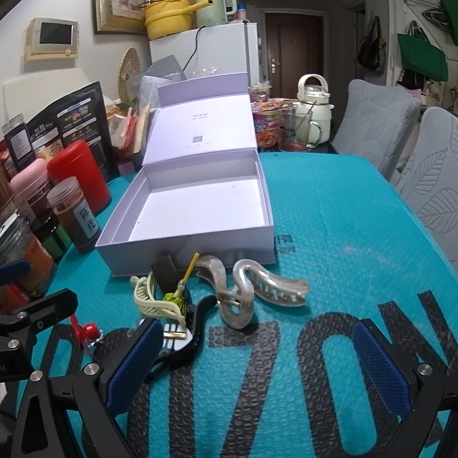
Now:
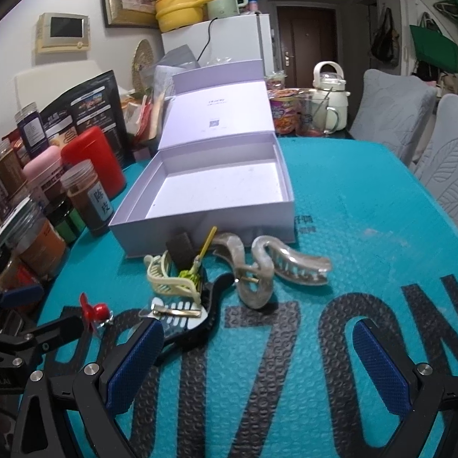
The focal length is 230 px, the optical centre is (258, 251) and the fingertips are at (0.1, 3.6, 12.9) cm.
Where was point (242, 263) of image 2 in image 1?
[224, 287]
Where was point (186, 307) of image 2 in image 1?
[172, 329]
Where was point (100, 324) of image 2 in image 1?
[91, 343]
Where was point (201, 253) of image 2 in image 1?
[185, 278]
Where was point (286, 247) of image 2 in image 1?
[266, 270]
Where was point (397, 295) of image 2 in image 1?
[374, 312]
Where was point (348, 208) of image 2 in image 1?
[327, 226]
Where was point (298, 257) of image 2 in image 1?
[277, 280]
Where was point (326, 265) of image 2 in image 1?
[304, 288]
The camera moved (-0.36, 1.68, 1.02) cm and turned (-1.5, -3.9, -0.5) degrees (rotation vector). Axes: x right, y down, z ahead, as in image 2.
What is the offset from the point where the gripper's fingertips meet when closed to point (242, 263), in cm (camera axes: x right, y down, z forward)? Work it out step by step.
Same point in image 1: (224, 287)
Lens distortion: small
With the camera's turn undone = (224, 287) rotated by (1.5, 3.9, 0.5) degrees = (240, 280)
Shift in y = 280 − 263 = 17 px
Pixels from centre = 280 − 251 = 29 px
Depth = (focal length × move down − pixels from centre × move ahead) ÷ shift = (230 × 1.68 − 29 × 1.02) ÷ 17 = (386.4 − 29.58) ÷ 17 = 356.82 ÷ 17 = 21.0 cm
Right of the camera = (x − centre x) × depth ÷ focal length = (242 − 258) × 21.0 ÷ 230 = -1.5 cm
Down from the camera = (y − centre y) × depth ÷ focal length = (263 − 251) × 21.0 ÷ 230 = 1.1 cm
Offset = (right, down, depth) − fingertips = (-1.5, 1.1, 21.0) − (0.1, 3.6, 12.9) = (-1.6, -2.5, 8.1) cm
If I closed now, would that point be between the fingertips? no
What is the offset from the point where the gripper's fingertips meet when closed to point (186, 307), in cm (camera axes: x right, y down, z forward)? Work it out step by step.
Same point in image 1: (172, 329)
Lens distortion: too large to triangulate
Depth by eye ≈ 18.9 cm
Right of the camera ≈ -6.3 cm
Down from the camera ≈ 4.9 cm
Offset = (right, down, depth) − fingertips = (-6.3, 4.9, 18.9) − (0.1, 3.6, 12.9) = (-6.4, 1.3, 6.0) cm
If I closed now, would that point be between the fingertips? no
